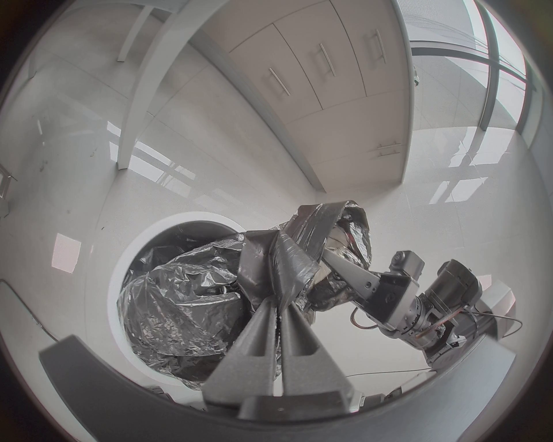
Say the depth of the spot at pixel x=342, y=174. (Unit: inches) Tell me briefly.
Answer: The spot at pixel x=342, y=174 sits 41.8 inches from the camera.
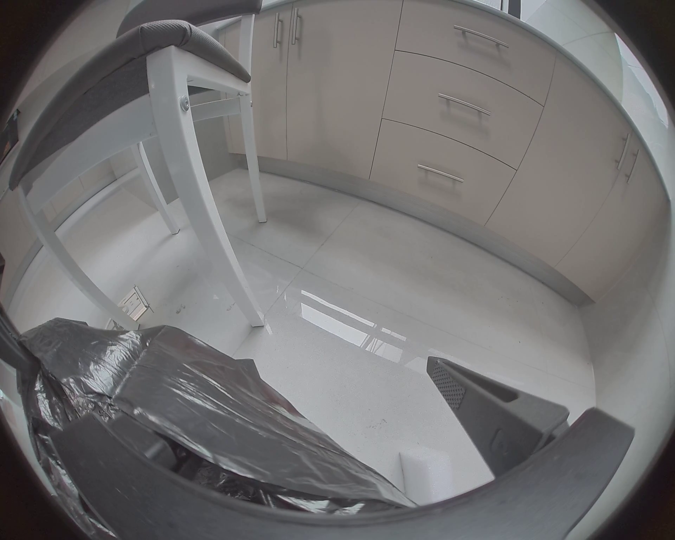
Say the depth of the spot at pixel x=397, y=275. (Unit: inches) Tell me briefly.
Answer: The spot at pixel x=397, y=275 sits 18.9 inches from the camera.
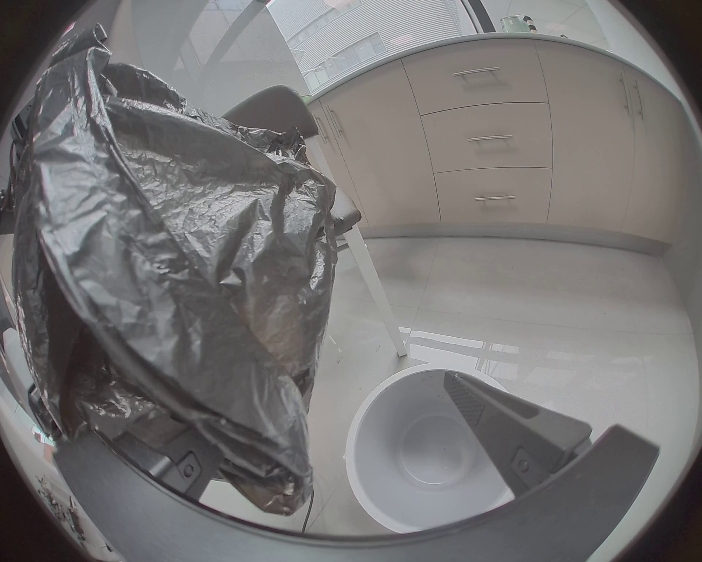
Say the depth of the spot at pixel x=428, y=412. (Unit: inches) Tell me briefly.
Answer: The spot at pixel x=428, y=412 sits 13.7 inches from the camera.
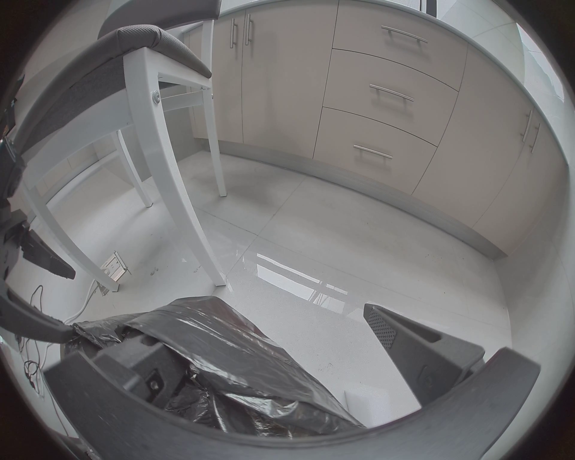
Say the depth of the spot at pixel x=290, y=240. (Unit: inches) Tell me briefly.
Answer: The spot at pixel x=290, y=240 sits 18.2 inches from the camera.
